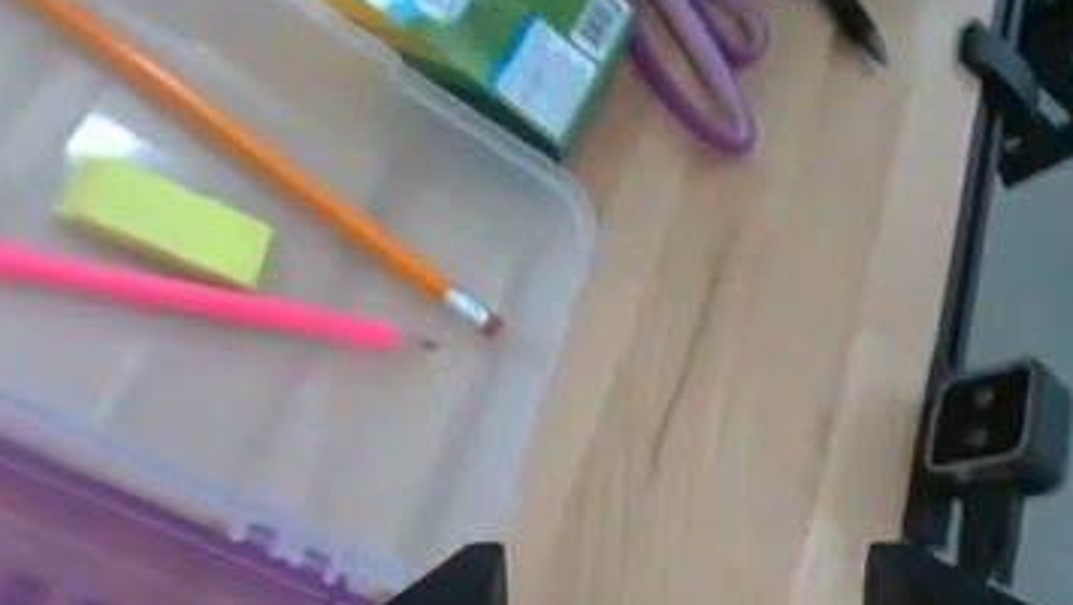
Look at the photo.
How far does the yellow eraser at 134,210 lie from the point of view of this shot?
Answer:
24.4 cm
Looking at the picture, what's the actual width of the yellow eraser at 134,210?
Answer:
2.1 cm
